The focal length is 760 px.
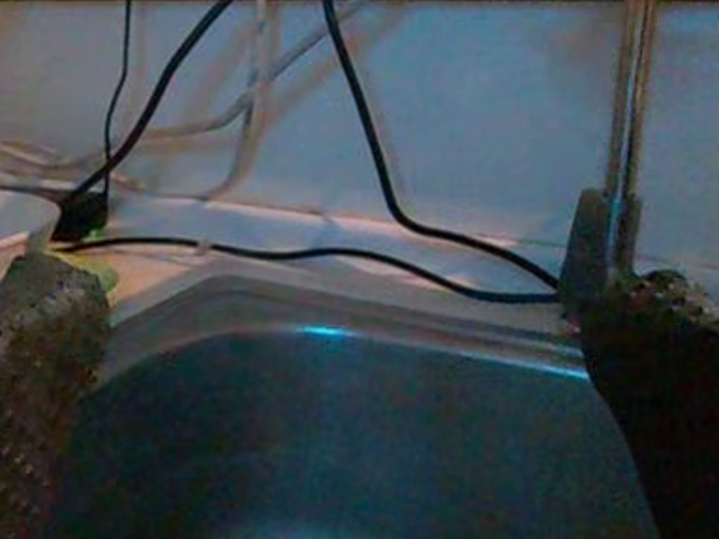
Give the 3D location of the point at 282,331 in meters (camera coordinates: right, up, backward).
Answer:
(-0.049, -0.038, -0.474)

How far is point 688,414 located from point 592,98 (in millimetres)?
406

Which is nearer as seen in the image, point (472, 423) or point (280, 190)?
point (472, 423)

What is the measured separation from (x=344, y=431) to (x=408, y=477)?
1.89 inches

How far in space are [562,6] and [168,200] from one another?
0.337 metres

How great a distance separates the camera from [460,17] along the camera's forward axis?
477 mm

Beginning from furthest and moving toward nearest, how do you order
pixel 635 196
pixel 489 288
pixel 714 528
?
pixel 489 288, pixel 635 196, pixel 714 528

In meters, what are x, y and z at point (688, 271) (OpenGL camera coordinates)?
(0.203, 0.000, -0.488)

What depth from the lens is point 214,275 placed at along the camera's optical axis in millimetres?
546

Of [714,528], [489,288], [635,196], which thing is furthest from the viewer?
[489,288]

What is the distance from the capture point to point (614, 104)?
0.425 metres

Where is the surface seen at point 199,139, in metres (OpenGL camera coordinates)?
(-0.127, 0.103, -0.584)

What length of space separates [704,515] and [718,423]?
1.0 cm

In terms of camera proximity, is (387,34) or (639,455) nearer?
(639,455)

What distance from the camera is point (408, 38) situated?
1.617 ft

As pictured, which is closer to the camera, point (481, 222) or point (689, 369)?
point (689, 369)

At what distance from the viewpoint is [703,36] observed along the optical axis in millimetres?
439

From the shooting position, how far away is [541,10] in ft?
1.504

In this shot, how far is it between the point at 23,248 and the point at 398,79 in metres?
0.262

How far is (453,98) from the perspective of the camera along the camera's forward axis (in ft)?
1.621

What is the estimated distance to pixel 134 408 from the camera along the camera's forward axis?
419 mm

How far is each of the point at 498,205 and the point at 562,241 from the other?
0.046 metres

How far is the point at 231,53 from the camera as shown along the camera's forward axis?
54.6cm
